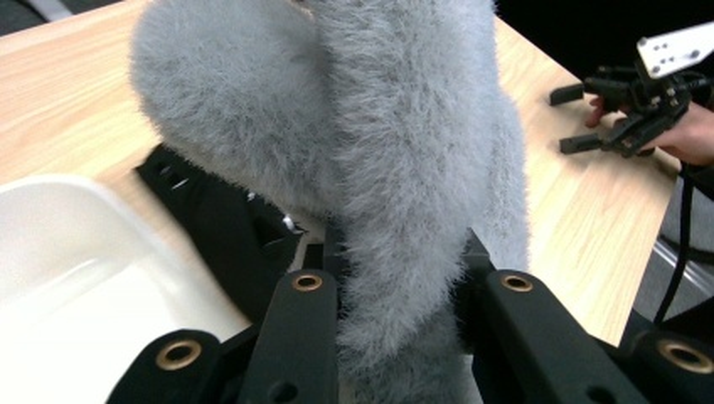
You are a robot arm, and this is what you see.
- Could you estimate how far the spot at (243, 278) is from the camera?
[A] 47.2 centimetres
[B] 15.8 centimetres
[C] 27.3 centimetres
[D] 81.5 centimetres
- C
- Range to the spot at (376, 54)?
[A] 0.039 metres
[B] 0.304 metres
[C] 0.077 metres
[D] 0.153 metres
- C
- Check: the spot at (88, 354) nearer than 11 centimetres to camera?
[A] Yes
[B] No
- B
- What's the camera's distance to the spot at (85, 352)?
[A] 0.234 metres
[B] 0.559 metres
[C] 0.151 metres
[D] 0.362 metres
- A
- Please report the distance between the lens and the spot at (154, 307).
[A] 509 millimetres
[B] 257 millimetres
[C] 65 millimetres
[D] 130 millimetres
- B
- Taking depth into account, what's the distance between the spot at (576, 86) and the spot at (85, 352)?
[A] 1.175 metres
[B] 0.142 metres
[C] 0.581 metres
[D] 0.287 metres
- C
